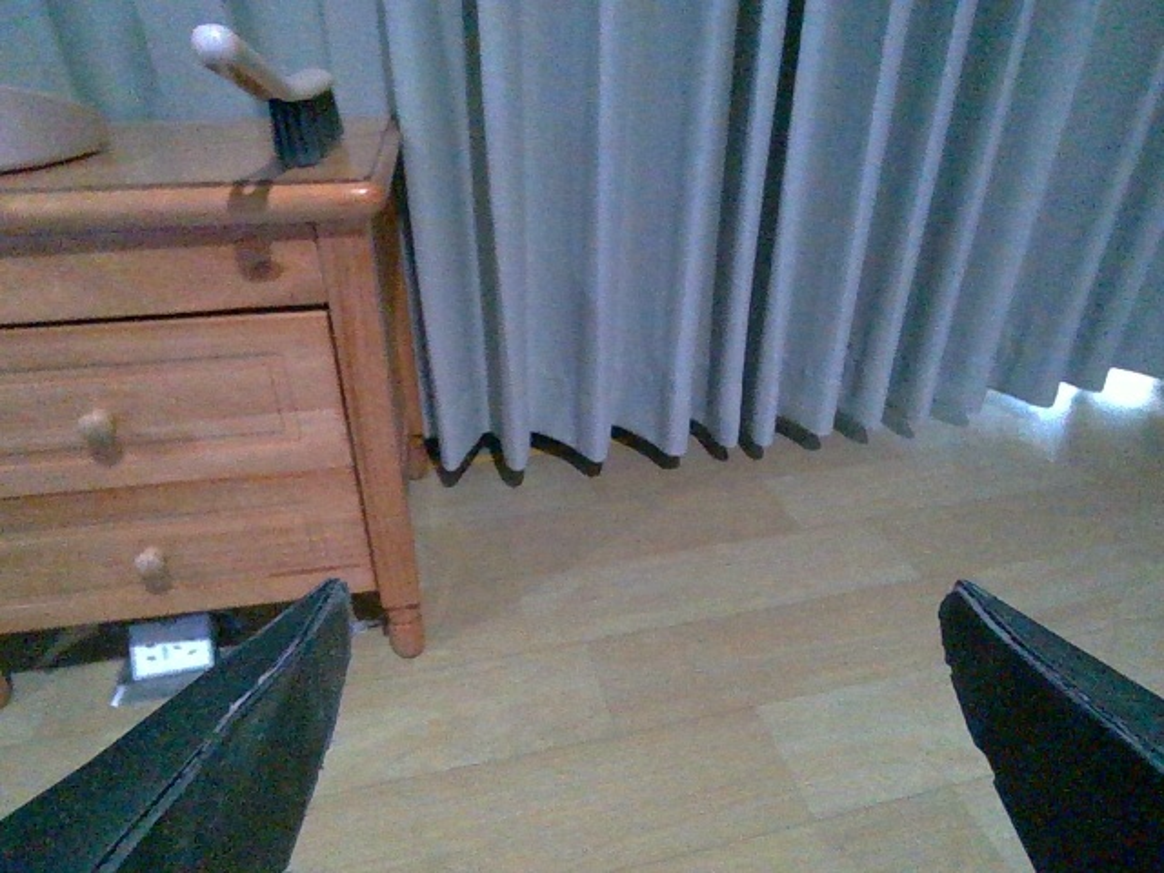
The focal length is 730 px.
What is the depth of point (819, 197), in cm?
91.2
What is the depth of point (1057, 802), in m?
0.080
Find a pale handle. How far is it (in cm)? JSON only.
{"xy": [151, 568], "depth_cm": 63.9}
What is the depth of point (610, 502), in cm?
110.6
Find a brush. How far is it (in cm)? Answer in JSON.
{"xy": [301, 99], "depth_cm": 62.0}
